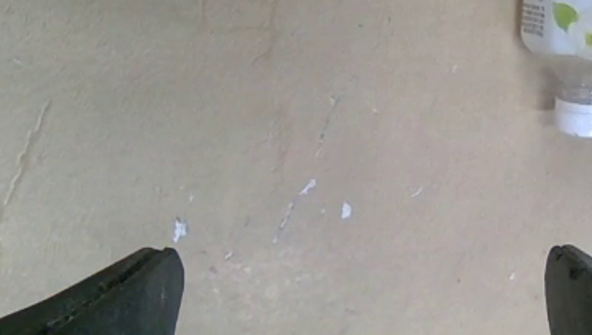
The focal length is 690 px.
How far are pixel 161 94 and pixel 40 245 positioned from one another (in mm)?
64

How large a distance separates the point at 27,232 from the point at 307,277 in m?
0.109

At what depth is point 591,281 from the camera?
11.2cm

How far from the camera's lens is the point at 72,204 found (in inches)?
9.64

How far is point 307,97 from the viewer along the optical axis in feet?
0.901

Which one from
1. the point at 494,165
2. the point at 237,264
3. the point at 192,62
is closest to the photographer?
the point at 192,62

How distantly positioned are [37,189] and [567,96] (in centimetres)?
22.3

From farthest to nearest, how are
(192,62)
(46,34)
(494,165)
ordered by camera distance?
(494,165), (192,62), (46,34)

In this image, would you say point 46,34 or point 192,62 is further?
point 192,62

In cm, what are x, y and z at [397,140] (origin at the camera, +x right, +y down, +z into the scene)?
(4.5, -1.2, 29.7)

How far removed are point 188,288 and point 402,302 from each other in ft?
0.338

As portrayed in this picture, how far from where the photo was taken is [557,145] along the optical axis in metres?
0.343

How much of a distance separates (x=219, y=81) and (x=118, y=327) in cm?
15.0

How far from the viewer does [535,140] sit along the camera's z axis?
0.335m

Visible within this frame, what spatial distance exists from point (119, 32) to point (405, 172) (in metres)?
0.134

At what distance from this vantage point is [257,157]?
0.271m

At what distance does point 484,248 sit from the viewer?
0.334 meters

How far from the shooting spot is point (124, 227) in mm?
254

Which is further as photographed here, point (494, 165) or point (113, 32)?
point (494, 165)

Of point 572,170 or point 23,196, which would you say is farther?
point 572,170

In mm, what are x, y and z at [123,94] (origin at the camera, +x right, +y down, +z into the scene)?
(-58, -25, 244)

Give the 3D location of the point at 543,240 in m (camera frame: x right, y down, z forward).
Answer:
(0.133, 0.039, 0.352)

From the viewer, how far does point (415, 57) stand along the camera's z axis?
0.293m
